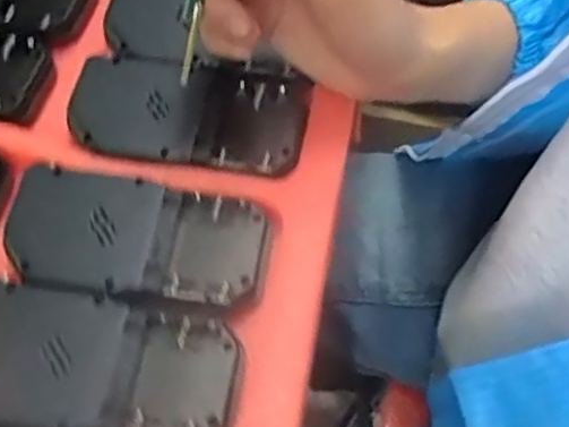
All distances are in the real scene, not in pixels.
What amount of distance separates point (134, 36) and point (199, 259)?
130mm

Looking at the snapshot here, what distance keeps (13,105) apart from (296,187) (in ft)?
0.487

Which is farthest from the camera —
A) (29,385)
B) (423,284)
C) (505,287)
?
(423,284)

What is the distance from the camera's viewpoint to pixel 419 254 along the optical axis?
54.3 centimetres

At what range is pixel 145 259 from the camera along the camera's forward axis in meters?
0.313

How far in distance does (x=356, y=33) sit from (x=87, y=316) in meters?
0.165

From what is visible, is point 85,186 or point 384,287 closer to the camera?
point 85,186

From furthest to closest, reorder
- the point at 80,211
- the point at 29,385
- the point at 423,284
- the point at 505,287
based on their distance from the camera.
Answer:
the point at 423,284, the point at 505,287, the point at 80,211, the point at 29,385

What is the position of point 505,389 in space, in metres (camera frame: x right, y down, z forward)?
(0.101, 0.080, 0.333)

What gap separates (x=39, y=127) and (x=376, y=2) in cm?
17.8

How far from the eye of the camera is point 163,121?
34.8 cm

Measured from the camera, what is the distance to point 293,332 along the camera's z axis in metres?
0.303

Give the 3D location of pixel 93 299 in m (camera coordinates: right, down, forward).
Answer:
(-0.081, 0.036, 0.304)

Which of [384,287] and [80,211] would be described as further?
[384,287]

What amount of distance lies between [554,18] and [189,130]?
0.633 feet

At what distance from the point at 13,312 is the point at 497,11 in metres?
0.271

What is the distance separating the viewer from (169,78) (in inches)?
14.10

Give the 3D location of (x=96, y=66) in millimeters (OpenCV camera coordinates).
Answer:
(-97, -76, 368)

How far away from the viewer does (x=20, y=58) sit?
37.6cm

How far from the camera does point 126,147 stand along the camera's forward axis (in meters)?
0.344

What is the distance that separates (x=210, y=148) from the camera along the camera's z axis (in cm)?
34.5

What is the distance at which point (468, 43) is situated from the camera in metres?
0.344

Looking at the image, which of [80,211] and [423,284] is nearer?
[80,211]
